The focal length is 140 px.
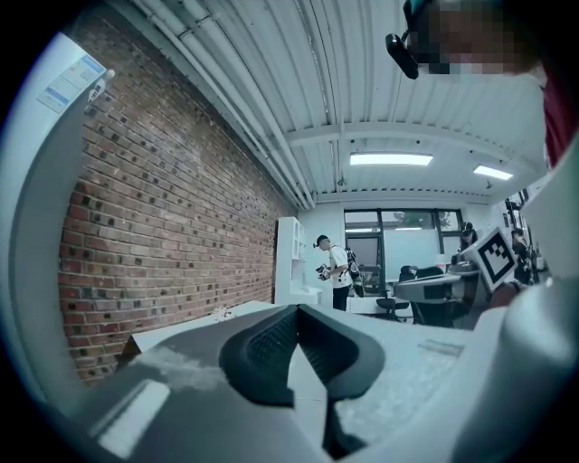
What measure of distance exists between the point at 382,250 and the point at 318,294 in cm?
183.1

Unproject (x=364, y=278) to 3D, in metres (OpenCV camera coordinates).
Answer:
(1.649, 1.016, 2.807)

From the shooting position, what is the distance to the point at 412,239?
8.537 feet

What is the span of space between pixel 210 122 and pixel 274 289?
7.215 feet

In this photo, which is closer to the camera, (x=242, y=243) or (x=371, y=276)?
(x=242, y=243)

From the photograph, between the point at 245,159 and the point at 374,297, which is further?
the point at 374,297

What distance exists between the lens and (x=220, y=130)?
1.02 metres

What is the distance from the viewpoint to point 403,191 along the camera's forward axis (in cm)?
248.5

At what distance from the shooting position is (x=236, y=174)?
128.5 cm

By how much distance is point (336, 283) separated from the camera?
1914 millimetres

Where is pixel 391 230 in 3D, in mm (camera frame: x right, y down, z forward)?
(2350, -78, 2800)

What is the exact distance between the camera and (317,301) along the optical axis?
73.92 inches

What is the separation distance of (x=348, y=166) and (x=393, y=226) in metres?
1.84

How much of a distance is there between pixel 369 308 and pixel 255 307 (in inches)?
97.61

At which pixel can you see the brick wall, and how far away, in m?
(173, 245), 0.700 m

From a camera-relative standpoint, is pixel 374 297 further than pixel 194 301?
Yes

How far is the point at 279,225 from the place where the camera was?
2077mm

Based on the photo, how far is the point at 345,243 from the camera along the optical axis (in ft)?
9.41
